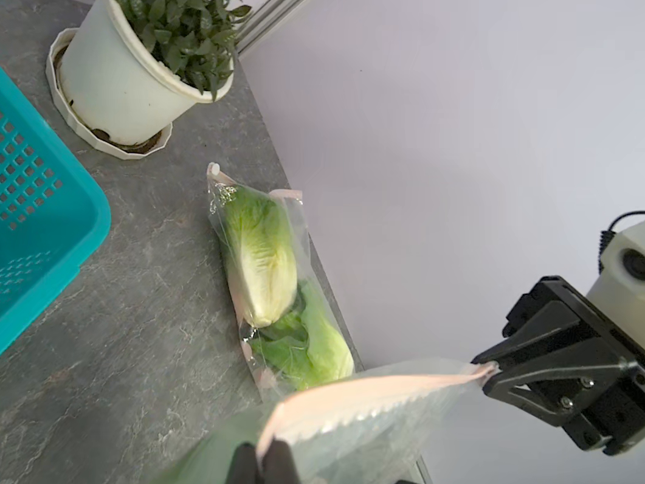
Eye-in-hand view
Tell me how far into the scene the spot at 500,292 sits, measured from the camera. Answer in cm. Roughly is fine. Approx. 74cm.
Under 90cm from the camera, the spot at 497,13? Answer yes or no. Yes.
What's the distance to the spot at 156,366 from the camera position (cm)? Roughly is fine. Approx. 43cm.
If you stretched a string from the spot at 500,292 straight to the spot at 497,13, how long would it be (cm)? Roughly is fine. Approx. 41cm.
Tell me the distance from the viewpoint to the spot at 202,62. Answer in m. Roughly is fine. Approx. 0.41m.
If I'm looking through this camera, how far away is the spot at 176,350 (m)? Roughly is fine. Approx. 0.45m.
